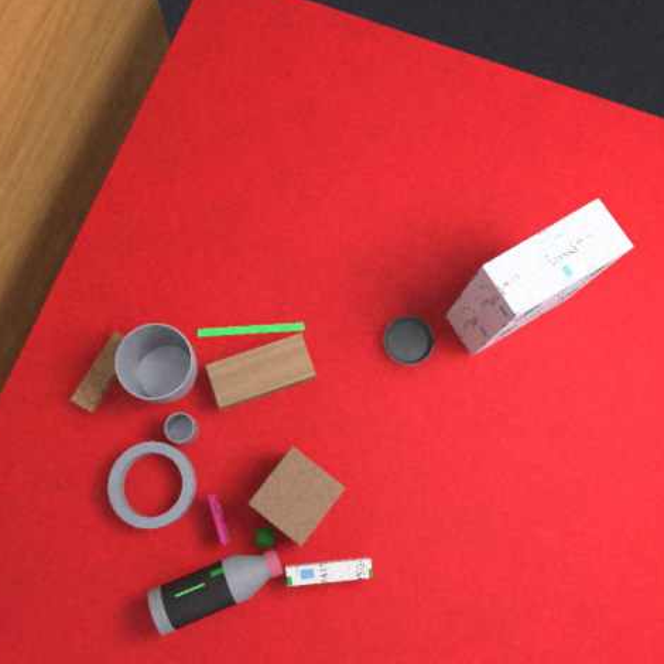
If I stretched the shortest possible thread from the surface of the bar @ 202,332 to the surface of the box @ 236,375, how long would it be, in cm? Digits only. 1.1
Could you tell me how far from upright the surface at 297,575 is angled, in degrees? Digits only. 90
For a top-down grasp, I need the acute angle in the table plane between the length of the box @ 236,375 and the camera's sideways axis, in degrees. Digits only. 19
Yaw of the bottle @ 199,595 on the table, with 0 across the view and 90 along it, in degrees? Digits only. 23
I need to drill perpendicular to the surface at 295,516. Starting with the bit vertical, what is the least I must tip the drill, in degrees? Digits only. 0
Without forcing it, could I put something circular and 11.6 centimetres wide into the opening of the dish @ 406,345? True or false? False
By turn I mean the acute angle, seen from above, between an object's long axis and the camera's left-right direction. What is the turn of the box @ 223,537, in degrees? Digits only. 71
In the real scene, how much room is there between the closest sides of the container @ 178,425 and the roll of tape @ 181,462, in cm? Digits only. 0.6
